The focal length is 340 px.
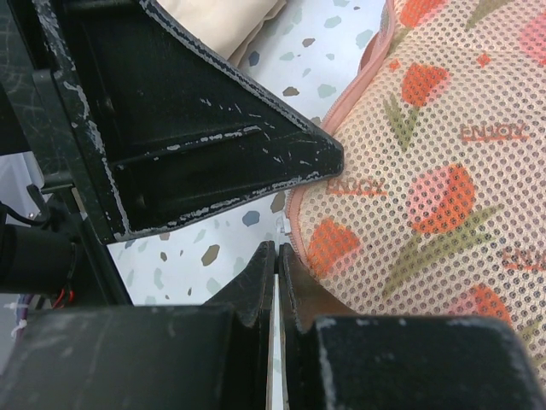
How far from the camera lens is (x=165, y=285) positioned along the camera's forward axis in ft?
0.925

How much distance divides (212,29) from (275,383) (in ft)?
0.866

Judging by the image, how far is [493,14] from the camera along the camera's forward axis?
14.3 centimetres

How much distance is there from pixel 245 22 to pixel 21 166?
1.364 feet

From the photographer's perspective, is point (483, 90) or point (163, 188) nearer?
point (163, 188)

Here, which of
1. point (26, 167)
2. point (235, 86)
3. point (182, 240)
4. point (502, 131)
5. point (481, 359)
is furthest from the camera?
point (26, 167)

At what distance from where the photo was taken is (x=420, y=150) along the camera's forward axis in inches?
5.10

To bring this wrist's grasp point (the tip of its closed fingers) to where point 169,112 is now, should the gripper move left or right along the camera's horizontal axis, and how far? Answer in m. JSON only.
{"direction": "left", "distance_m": 0.032}

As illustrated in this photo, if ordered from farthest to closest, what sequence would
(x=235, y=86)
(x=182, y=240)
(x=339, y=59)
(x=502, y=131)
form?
(x=182, y=240), (x=339, y=59), (x=502, y=131), (x=235, y=86)

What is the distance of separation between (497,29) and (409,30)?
0.036 meters

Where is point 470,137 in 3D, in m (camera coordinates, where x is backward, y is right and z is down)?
(-0.126, 0.072, -0.027)

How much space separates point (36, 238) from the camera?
30.6 centimetres

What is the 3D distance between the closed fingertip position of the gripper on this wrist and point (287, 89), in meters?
0.165

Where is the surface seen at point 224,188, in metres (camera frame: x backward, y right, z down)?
(-0.115, -0.019, -0.008)

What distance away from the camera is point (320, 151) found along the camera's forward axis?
0.121 metres

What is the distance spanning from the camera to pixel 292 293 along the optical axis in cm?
9.0

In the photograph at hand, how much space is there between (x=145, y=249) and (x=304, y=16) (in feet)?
0.806

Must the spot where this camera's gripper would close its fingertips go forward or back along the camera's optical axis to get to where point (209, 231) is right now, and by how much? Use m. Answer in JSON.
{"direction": "forward", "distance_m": 0.123}

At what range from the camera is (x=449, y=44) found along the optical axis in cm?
14.5

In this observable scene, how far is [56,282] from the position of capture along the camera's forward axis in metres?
0.319

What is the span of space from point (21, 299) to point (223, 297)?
40.7 centimetres

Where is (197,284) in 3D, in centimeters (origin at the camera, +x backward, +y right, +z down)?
(-26.5, -6.5, 5.9)

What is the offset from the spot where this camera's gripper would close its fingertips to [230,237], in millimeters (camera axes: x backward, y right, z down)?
(-110, -36, 3)

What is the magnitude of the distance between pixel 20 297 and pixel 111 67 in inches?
15.92

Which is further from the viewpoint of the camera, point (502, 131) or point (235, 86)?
point (502, 131)

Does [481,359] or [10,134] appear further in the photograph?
[10,134]

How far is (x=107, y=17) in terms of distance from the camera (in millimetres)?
87
